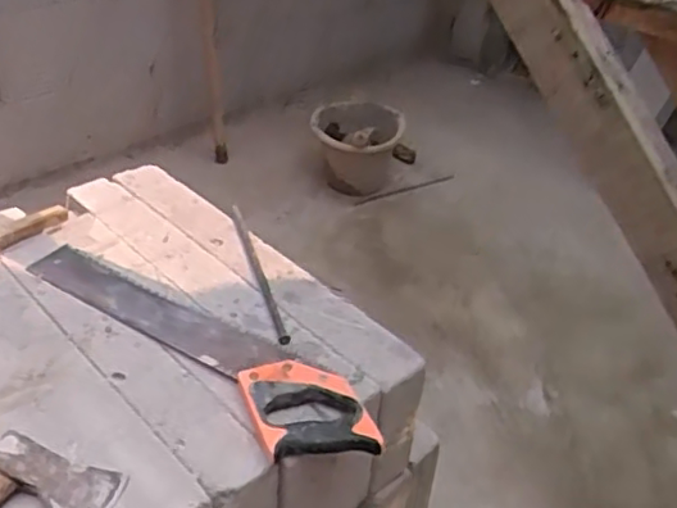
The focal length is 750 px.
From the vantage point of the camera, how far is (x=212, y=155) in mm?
1945

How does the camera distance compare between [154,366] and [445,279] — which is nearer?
[154,366]

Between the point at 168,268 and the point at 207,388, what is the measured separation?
0.229 metres

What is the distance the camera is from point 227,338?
85.9 centimetres

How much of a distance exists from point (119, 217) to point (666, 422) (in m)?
0.987

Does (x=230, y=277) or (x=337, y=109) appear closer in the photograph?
(x=230, y=277)

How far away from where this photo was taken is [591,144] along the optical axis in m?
0.699

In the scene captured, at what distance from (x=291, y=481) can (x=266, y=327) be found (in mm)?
196

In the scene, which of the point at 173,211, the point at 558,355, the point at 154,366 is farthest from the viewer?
the point at 558,355

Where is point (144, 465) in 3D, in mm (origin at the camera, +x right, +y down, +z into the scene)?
(-190, 206, 730)

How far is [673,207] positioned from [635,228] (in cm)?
3.8

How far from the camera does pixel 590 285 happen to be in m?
1.660

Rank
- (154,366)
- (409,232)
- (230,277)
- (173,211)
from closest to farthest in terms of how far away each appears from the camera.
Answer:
(154,366) → (230,277) → (173,211) → (409,232)

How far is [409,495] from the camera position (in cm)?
101.6

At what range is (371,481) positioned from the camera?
0.899 metres

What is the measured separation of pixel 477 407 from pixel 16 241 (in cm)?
81.0

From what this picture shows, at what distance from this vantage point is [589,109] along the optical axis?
0.683 meters

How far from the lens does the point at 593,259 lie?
1.667 metres

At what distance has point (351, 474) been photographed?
2.800ft

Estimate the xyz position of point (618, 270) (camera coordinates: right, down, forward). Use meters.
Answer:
(0.615, 0.035, 1.657)

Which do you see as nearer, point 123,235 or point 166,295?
point 166,295

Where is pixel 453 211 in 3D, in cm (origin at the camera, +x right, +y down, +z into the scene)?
(27.0, -10.1, 176.9)

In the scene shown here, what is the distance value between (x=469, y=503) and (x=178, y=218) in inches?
24.40
